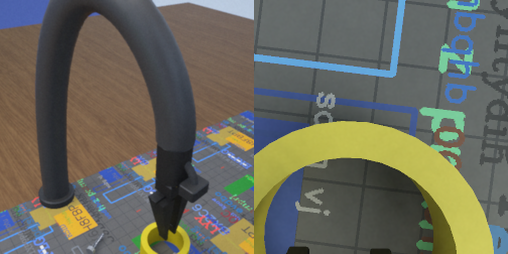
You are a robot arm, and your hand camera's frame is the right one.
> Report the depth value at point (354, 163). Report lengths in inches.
About 8.3 in
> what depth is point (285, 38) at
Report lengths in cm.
About 20.9 cm
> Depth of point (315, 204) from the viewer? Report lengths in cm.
About 20.9 cm
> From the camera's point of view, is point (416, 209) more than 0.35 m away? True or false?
False
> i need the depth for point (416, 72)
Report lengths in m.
About 0.212 m
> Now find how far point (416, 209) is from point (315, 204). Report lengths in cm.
About 4.6 cm
